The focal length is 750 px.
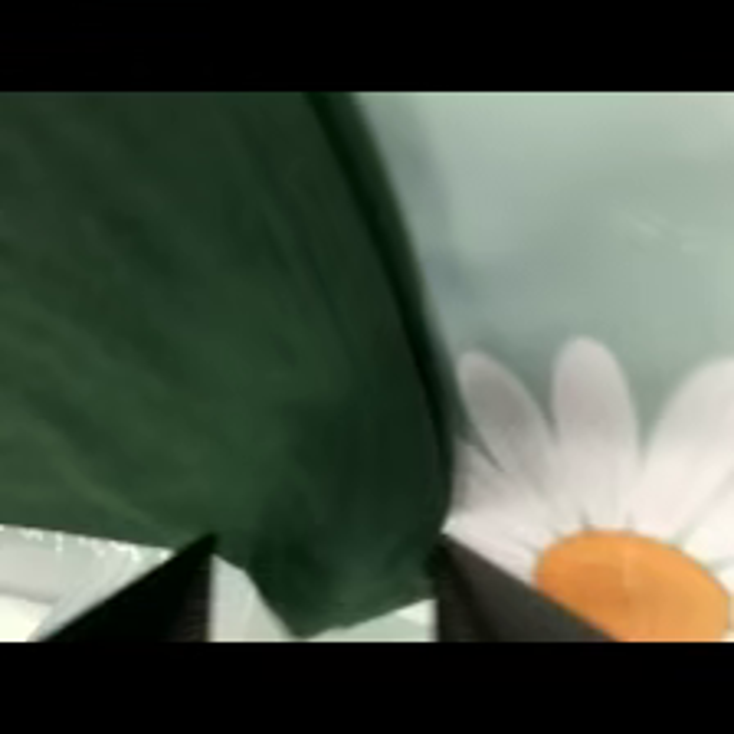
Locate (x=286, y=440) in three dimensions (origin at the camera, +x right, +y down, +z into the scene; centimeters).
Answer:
(-0.8, 0.8, 18.6)

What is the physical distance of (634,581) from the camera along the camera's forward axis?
0.581ft

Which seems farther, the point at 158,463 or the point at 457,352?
the point at 158,463

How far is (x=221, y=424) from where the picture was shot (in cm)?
19.1

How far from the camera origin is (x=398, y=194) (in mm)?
131

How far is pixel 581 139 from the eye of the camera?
11.8 centimetres

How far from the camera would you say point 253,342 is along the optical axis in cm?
17.1

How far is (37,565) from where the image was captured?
28.8cm

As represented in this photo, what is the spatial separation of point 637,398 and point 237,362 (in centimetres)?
8.7

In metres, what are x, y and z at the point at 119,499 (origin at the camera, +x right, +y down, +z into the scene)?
(-0.060, 0.028, 0.228)

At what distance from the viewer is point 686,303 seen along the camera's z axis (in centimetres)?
12.7

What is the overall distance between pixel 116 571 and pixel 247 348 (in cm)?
12.3

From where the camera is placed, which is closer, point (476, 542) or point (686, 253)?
point (686, 253)

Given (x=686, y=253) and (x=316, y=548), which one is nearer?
(x=686, y=253)

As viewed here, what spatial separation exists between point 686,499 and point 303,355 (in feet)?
0.283

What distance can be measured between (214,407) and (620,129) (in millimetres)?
111

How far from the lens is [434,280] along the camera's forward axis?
14.0cm

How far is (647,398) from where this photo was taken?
0.144 m

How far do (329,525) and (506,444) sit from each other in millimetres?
62

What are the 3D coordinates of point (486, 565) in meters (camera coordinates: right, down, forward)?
(0.038, 0.036, 0.170)
